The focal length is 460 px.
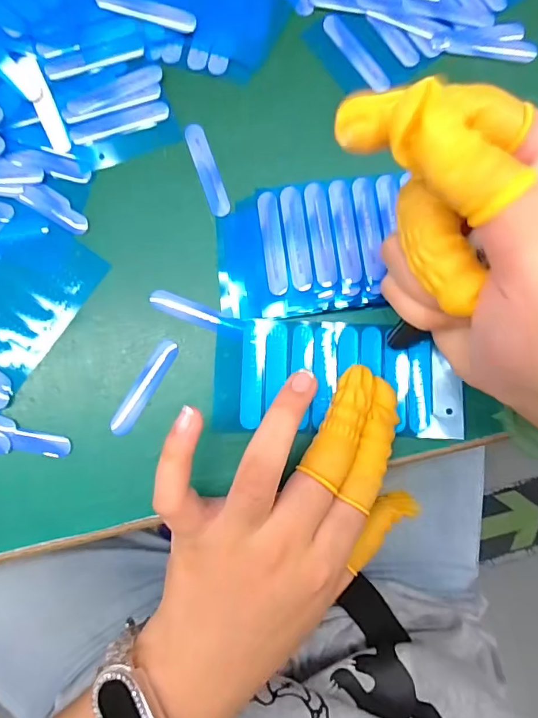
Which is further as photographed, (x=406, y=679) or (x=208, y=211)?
(x=406, y=679)

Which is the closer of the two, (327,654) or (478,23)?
(478,23)

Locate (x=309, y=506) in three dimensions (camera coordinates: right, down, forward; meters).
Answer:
(0.017, 0.061, 0.192)

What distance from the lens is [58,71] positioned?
0.230 meters

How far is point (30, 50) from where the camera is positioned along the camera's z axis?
9.00 inches

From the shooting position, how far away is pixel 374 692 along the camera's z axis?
0.284m

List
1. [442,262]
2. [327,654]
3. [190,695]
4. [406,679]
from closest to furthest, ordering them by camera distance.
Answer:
[442,262]
[190,695]
[406,679]
[327,654]

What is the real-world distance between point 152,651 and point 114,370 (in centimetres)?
12.6

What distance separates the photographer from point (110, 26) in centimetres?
23.1

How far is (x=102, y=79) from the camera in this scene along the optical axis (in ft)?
0.763

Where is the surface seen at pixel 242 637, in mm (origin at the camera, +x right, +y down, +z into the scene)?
(-11, 115, 195)

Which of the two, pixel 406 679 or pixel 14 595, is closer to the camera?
pixel 406 679

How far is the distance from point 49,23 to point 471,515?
466mm

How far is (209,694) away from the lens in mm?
200

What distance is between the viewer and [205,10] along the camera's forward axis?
0.777 feet

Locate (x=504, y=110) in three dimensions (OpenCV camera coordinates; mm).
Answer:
(70, -74, 135)

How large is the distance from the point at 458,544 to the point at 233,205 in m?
0.348

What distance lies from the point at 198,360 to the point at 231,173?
3.88 inches

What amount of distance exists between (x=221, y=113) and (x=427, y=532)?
0.359m

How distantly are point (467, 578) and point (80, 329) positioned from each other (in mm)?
387

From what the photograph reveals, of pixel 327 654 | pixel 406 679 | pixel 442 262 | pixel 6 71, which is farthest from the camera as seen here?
pixel 327 654

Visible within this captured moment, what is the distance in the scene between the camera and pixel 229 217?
233 mm

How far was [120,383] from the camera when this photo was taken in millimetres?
225
